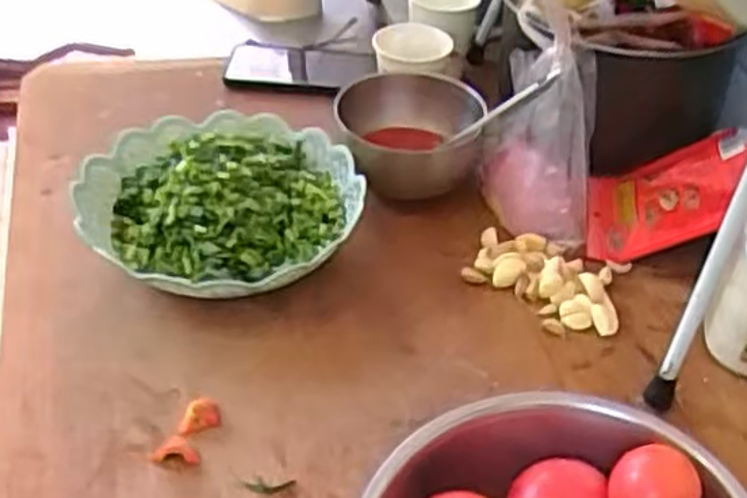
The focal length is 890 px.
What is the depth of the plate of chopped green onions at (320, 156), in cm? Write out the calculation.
Opposite edges: (70, 203), (365, 203)
Physical size ≈ 22.6 cm
Apparent size = 365 - 70 = 295 px
Depth = focal length × physical size / apparent size = 890 × 22.6 / 295 = 68.2 cm
